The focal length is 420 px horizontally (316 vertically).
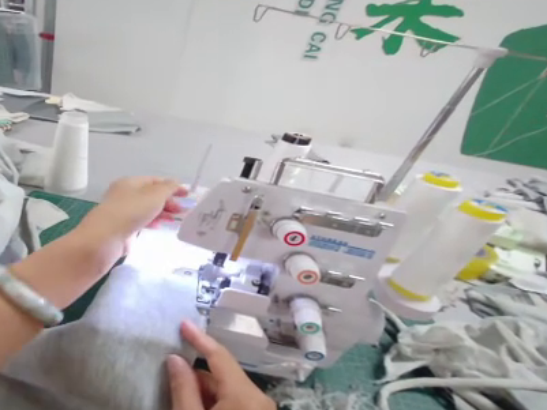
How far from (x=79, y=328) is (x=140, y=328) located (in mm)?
47

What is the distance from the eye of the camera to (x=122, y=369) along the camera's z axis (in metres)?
0.28

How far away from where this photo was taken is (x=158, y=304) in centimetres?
34.1

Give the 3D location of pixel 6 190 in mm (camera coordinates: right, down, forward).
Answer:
(-345, -26, 488)

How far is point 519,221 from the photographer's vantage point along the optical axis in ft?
3.34

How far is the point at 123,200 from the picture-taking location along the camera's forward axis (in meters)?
0.31

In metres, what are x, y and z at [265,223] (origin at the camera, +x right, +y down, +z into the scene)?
(-0.007, 0.020, 0.348)

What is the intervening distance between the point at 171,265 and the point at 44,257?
0.480 ft

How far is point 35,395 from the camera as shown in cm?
31.5

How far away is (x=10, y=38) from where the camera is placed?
240.3 centimetres

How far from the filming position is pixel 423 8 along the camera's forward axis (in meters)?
2.96

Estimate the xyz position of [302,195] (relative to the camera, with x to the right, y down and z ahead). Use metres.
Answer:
(0.021, -0.009, 0.345)

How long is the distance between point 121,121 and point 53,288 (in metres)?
0.98

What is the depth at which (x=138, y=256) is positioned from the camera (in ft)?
1.29

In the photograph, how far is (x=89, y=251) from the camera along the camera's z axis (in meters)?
0.28

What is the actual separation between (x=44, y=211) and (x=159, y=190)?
0.32 meters
